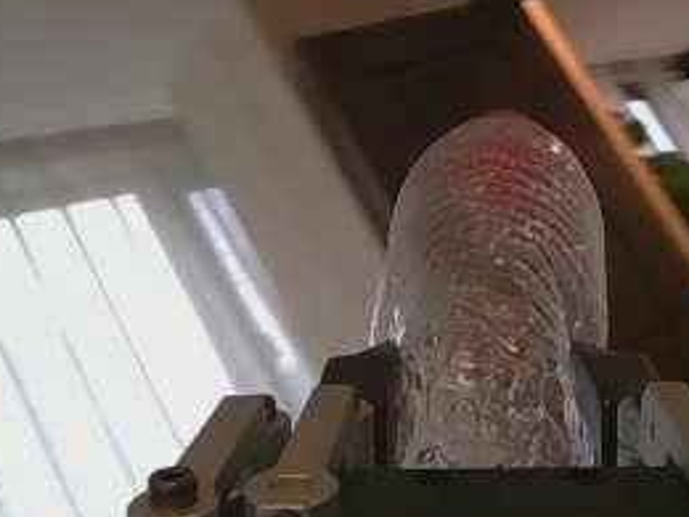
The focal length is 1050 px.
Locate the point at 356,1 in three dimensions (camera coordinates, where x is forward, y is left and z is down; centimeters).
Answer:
(287.9, -3.4, -72.3)

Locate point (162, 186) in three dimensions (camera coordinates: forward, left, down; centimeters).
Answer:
(322.8, 54.7, -22.5)

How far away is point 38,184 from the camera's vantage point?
9.893 feet

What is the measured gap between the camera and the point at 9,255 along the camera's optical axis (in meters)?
2.847

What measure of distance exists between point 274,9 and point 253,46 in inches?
5.41

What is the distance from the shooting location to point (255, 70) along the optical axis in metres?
2.604

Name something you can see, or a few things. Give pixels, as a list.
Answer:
- bottle [494, 287]

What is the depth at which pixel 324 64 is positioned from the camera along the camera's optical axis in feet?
8.169

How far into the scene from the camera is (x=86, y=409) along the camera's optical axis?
2.751 metres

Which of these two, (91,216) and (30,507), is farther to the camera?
(91,216)

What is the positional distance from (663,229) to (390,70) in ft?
2.621

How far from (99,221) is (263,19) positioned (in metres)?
0.824

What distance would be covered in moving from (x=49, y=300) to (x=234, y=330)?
0.539m

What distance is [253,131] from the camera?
104.89 inches

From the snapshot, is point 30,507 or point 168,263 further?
point 168,263

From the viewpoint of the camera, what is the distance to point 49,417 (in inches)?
105.67

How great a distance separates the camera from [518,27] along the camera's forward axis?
109.87 inches
